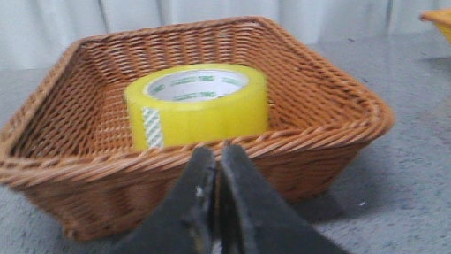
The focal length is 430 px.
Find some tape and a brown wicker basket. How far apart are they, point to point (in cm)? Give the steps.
Tape: at (184, 104), depth ~ 30.2 cm
Brown wicker basket: at (63, 144), depth ~ 34.3 cm
Difference across the image ~ 10.3 cm
Depth difference = 34.3 - 30.2 = 4.1 cm
Total distance = sqrt(difference across the image**2 + depth difference**2) = sqrt(10.3**2 + 4.1**2) = 11.1 cm
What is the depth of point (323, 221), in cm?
27.6
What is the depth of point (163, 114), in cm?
29.9
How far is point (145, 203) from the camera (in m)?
0.262
